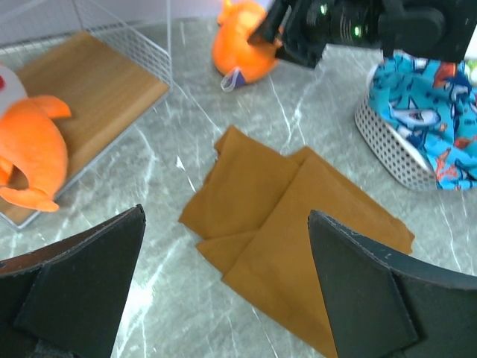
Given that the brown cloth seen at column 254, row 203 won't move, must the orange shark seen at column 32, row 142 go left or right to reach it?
Right.
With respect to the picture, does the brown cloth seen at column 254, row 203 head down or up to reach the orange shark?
Up.
